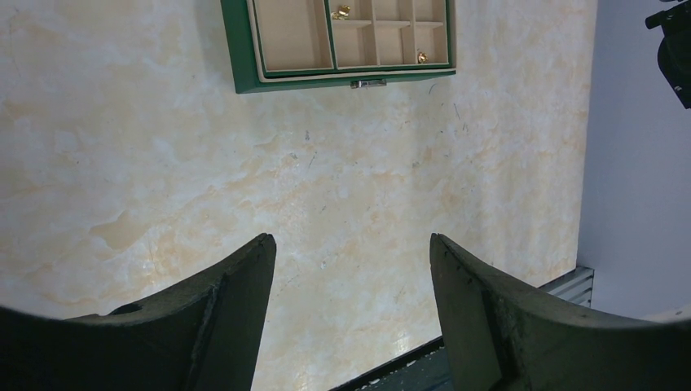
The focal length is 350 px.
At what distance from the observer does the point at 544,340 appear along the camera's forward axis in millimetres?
61

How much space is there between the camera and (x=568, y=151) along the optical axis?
65.4 centimetres

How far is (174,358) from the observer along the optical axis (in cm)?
6.5

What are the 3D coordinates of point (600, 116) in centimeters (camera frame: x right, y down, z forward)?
(50.4, -16.1, 70.6)

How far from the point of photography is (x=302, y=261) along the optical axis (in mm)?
387

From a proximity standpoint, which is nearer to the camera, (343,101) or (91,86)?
(91,86)

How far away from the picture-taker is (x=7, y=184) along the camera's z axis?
249 mm

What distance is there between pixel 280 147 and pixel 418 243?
23.3cm

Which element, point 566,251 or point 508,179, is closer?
point 508,179

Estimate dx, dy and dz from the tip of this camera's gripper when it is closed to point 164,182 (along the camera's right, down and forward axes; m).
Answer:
(-0.162, -0.031, 0.153)

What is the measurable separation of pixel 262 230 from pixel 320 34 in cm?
19.4

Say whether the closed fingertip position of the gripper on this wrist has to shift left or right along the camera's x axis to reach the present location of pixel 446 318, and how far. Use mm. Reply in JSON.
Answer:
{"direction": "right", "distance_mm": 33}

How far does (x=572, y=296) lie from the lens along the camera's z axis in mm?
743

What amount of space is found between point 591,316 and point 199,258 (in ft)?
1.060

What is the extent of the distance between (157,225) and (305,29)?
0.696 feet

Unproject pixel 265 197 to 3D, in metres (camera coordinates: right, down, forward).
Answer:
(-0.086, 0.002, 0.354)

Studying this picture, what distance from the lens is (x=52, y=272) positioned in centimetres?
27.0

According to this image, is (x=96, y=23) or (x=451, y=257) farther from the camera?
(x=96, y=23)

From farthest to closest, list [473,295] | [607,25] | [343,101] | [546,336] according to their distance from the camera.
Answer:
[607,25], [343,101], [473,295], [546,336]

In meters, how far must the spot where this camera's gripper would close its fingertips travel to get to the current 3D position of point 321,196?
0.241

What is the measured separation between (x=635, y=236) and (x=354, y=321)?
2.095 feet

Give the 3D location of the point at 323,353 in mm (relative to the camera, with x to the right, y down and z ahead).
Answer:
(-33, 190, 421)

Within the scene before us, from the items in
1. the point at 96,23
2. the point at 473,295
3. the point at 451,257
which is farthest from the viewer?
the point at 96,23

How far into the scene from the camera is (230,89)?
0.321 meters

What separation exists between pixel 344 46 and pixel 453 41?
0.437ft

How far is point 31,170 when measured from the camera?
0.255m

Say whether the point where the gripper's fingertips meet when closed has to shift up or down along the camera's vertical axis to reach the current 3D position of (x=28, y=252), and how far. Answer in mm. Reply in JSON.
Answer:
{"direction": "down", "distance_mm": 23}
